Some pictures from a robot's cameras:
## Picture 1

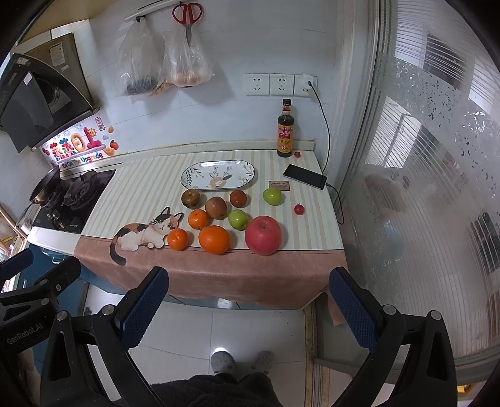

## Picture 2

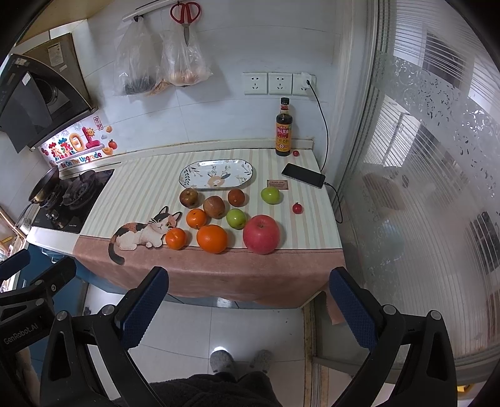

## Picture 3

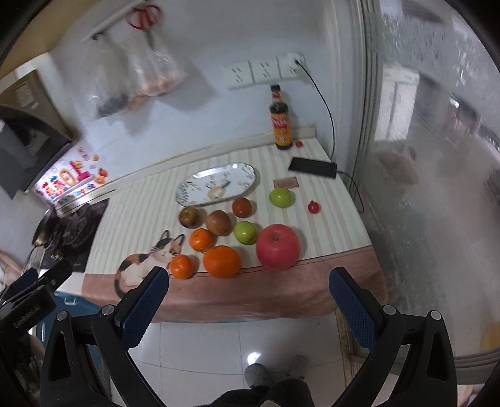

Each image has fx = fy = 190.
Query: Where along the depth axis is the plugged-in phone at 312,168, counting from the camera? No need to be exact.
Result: Approx. 59 cm.
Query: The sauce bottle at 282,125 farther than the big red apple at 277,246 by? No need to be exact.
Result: Approx. 21 cm.
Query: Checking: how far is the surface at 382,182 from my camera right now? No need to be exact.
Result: Approx. 48 cm.
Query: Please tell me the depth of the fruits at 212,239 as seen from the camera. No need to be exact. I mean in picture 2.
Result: Approx. 49 cm.
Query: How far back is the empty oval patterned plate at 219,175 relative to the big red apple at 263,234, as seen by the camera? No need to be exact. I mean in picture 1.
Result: Approx. 24 cm.
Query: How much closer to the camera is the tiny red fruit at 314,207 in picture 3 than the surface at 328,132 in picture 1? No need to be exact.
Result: 23 cm.
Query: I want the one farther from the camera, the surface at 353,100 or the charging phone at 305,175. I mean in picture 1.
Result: The charging phone at 305,175.
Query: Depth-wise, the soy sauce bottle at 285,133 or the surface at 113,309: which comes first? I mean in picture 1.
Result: The surface at 113,309.
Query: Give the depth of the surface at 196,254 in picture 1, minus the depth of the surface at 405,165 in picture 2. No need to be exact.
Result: 18 cm.
